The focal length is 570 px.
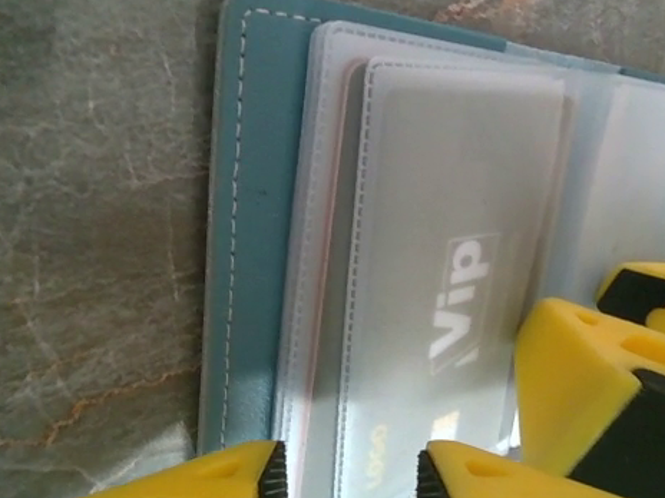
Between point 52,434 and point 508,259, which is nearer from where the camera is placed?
point 52,434

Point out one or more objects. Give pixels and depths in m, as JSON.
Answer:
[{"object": "card holder", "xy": [244, 199], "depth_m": 0.090}, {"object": "pale credit card", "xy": [452, 301], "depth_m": 0.115}]

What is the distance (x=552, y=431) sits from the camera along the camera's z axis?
0.11 m

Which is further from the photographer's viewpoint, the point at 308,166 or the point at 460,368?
the point at 460,368

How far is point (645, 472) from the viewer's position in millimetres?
91

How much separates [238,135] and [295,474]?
2.55 inches

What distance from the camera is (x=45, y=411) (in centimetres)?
8.5

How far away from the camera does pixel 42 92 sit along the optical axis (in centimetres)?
7.3

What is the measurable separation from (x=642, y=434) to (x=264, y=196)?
0.240 feet

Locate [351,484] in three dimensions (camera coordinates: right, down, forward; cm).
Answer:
(0.4, 4.9, 11.6)

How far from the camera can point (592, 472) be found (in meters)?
0.10

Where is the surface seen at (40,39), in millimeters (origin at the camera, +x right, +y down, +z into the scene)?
(-37, -26, 71)

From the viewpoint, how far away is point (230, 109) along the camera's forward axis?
0.09 meters

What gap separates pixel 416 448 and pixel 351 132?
72 millimetres

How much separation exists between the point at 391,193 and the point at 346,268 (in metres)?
0.01

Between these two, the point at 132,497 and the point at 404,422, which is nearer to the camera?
the point at 132,497

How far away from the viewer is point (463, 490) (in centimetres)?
7.1

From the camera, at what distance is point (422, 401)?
0.12 m
